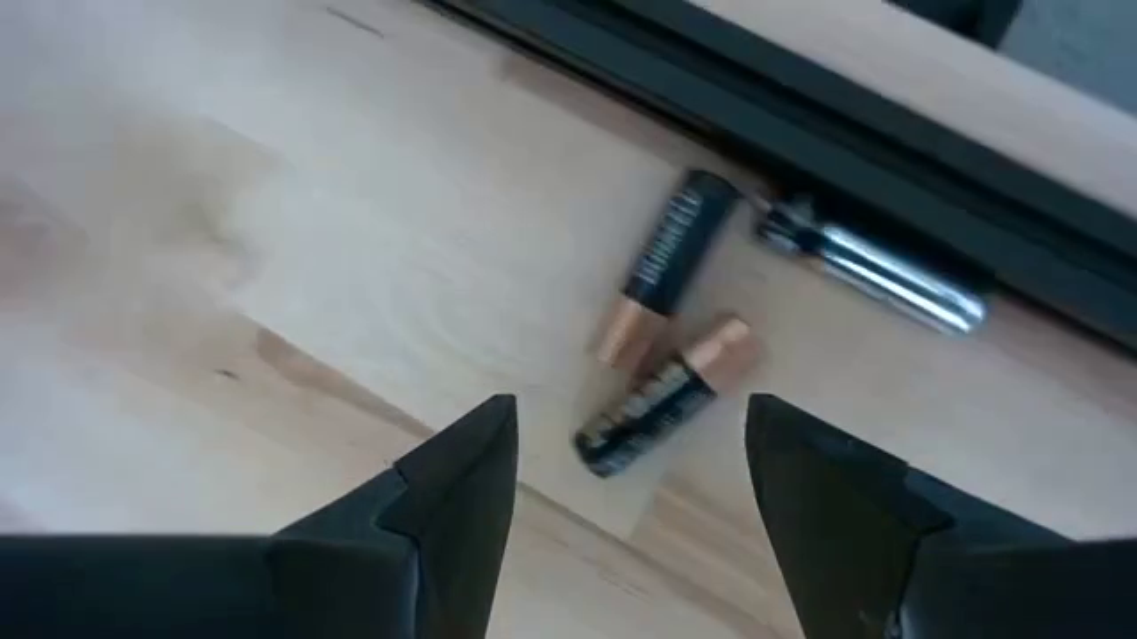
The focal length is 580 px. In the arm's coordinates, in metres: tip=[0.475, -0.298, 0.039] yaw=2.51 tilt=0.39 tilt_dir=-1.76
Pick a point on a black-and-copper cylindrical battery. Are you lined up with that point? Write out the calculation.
Black-and-copper cylindrical battery: pixel (707, 366)
Going straight down, the gripper lands at: (639, 405)
Offset right in the image ~ 0.015 m
Offset up in the image ~ 0.008 m
Image right, in the arm's axes = (cos(yaw), sin(yaw)) = (cos(2.51), sin(2.51)) = (-0.807, 0.590)
Image up, in the arm's axes = (-sin(yaw), cos(yaw)) = (-0.590, -0.807)
Move = offset right * image right + offset up * image up = 0.015 * (-0.807, 0.590) + 0.008 * (-0.590, -0.807) = (-0.017, 0.002) m
Target = tip + move = (0.475, -0.298) + (-0.017, 0.002) = (0.458, -0.296) m
Distance to move = sqrt((-0.017)**2 + 0.002**2) = 0.017 m
Lined up (within 0.02 m)? 0.017 < 0.02, so yes
